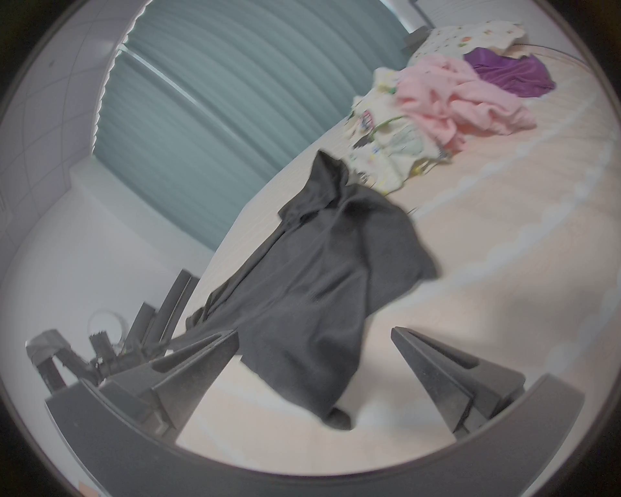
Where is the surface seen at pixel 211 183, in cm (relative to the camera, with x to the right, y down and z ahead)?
(-107.7, -71.4, 159.5)

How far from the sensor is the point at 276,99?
1.036 metres

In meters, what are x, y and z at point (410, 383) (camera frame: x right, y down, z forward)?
(0.060, 0.080, 0.074)

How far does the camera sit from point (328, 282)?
15.5cm

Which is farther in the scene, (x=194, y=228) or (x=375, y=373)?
(x=194, y=228)

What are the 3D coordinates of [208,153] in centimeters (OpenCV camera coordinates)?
(-99.9, -93.5, 135.3)

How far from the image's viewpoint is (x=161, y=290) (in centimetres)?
173.1

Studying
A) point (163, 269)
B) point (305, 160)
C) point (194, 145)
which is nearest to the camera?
point (305, 160)

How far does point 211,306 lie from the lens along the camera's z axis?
1.199 ft

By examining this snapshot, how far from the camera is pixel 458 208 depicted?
11.2cm

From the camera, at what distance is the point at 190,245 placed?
2.092 m

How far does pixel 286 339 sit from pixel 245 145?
1648mm

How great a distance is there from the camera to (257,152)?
1367mm

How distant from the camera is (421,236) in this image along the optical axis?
126mm

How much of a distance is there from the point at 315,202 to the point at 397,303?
0.192 metres

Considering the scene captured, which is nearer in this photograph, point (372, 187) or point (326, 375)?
point (326, 375)

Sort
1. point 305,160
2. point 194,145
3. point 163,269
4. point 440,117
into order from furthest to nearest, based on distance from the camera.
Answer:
1. point 163,269
2. point 194,145
3. point 305,160
4. point 440,117

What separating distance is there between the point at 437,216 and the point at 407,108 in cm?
12.8

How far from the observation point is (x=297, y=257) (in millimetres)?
231

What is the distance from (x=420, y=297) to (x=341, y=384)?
0.082m

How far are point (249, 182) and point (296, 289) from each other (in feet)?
5.528

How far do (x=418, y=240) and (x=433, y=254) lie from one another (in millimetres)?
19
